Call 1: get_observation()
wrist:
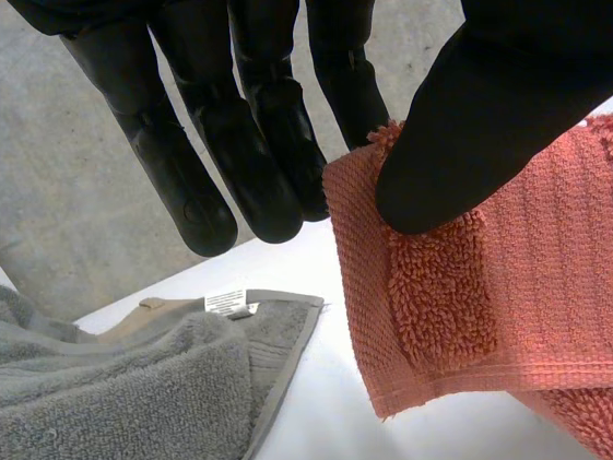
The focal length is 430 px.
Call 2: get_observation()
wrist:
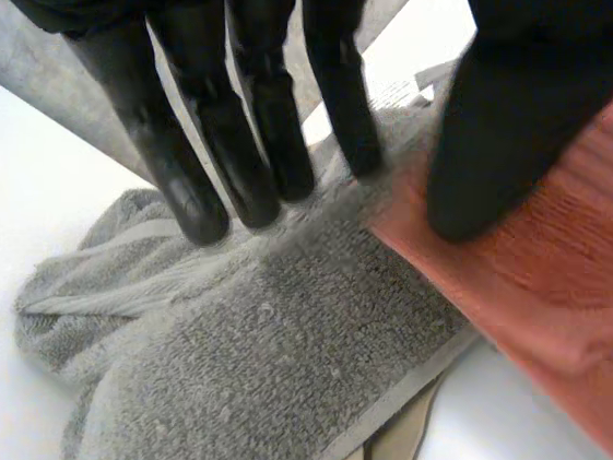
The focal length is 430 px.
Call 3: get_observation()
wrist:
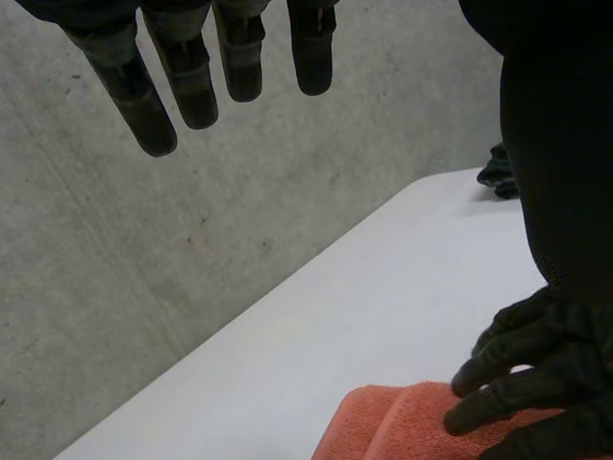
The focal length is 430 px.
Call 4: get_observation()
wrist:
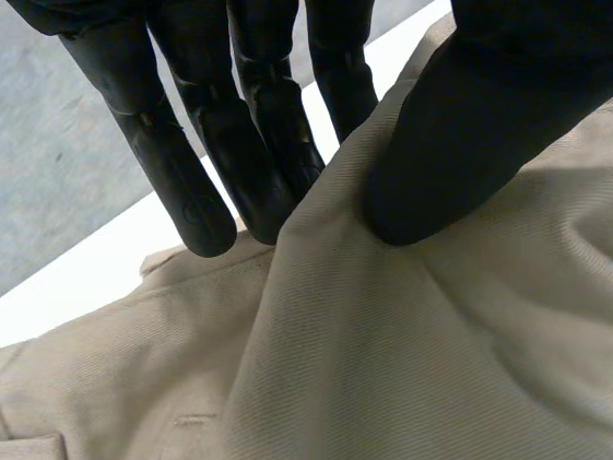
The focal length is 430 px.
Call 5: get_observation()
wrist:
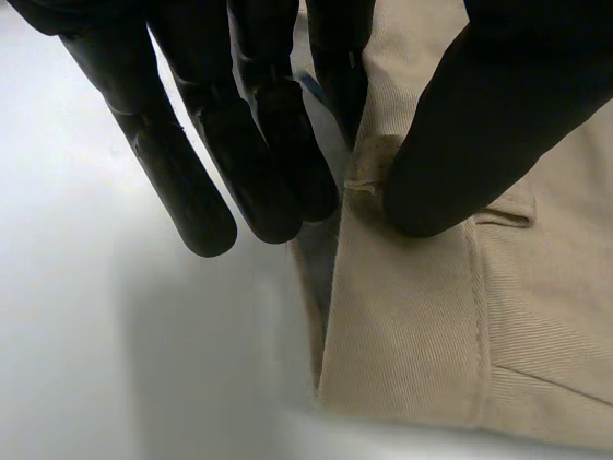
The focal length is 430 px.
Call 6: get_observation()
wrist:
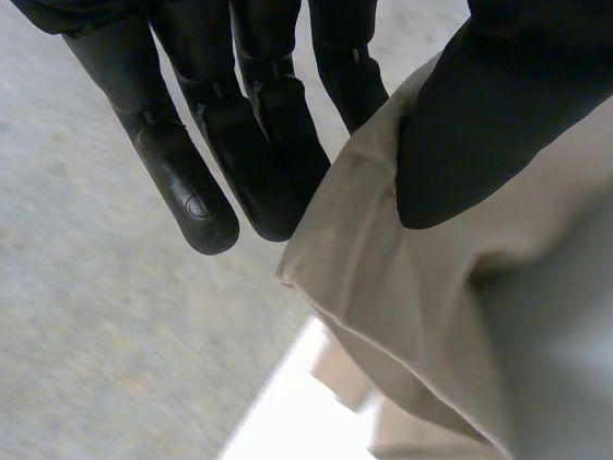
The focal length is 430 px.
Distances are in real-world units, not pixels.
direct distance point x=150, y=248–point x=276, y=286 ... 0.18 metres
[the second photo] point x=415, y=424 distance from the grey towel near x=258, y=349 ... 0.07 metres
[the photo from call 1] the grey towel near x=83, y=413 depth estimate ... 0.22 metres
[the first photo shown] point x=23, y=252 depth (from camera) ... 0.61 metres
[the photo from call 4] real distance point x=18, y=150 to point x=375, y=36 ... 0.55 metres
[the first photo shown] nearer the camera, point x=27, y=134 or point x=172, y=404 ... point x=172, y=404
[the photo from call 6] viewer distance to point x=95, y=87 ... 0.61 metres
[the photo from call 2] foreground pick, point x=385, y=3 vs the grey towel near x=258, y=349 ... the grey towel near x=258, y=349
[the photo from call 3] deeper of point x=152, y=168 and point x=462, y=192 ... point x=462, y=192
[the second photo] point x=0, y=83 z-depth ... 0.53 metres
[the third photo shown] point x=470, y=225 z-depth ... 0.63 metres
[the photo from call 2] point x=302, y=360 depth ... 0.16 metres
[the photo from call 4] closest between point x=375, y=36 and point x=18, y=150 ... point x=18, y=150
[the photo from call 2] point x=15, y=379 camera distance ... 0.27 metres
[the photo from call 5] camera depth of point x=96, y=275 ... 0.22 metres
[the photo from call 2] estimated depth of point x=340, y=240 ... 0.16 metres
